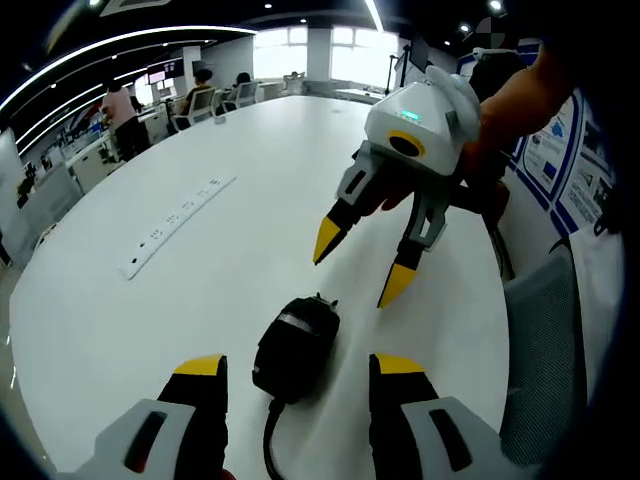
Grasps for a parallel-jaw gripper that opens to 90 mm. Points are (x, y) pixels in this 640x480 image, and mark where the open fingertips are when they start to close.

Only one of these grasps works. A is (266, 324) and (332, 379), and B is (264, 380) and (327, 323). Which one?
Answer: A

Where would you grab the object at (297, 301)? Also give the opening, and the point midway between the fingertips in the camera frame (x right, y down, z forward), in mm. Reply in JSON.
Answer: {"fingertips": [[260, 330], [337, 369]], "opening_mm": 67, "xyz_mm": [-8, 74, 150]}

